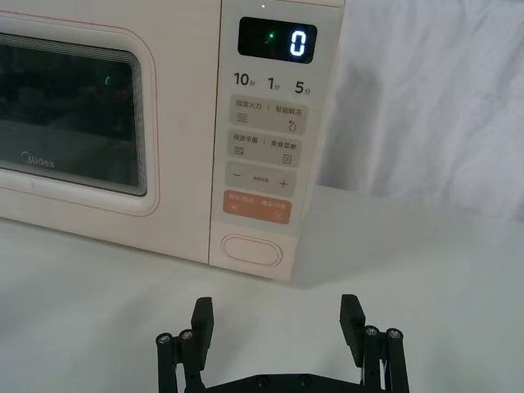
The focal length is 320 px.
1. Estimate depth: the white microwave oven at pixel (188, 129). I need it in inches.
10.3
